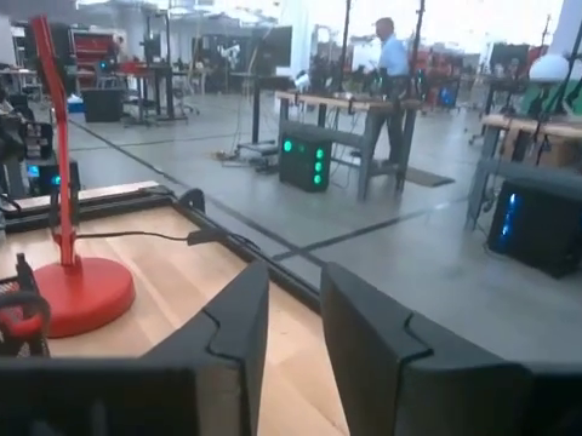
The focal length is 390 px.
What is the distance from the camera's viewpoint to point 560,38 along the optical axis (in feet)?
10.51

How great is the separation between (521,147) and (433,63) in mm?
2409

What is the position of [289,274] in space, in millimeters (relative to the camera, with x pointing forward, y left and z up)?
(539, 4, -77)

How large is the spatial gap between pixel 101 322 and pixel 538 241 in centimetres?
247.6

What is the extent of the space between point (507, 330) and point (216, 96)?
168.85 inches

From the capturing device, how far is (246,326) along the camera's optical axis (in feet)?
0.22

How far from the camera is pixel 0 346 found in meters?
0.26

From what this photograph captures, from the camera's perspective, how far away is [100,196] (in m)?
0.78

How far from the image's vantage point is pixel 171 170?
3.79 meters

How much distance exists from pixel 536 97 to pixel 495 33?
2.25 m

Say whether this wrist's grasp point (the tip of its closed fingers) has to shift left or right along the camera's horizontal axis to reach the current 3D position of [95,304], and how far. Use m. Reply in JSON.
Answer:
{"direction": "left", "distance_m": 0.224}

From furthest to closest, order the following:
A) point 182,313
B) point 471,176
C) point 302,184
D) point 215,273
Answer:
point 471,176 > point 302,184 > point 215,273 > point 182,313

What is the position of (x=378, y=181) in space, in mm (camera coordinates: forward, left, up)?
(3849, -829, 354)

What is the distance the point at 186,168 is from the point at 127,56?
2.00 m

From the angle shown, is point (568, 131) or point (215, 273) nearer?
point (215, 273)

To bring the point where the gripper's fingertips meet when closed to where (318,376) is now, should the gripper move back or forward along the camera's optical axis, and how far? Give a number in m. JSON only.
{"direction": "forward", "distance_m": 0.284}

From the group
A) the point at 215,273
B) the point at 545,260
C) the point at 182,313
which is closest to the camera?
the point at 182,313

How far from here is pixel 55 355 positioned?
387 millimetres

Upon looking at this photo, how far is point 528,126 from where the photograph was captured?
2.37 meters

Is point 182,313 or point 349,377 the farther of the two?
point 182,313

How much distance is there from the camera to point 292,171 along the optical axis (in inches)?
139.48

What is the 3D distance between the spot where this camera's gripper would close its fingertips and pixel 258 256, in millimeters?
479

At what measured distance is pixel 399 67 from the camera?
11.022 ft

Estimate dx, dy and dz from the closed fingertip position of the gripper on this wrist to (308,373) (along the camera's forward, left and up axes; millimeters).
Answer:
(286, -15, -137)

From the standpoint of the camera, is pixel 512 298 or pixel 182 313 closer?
pixel 182 313

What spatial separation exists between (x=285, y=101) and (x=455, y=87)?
7.117 ft

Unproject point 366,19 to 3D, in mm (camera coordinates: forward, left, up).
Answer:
(3712, -697, 1845)
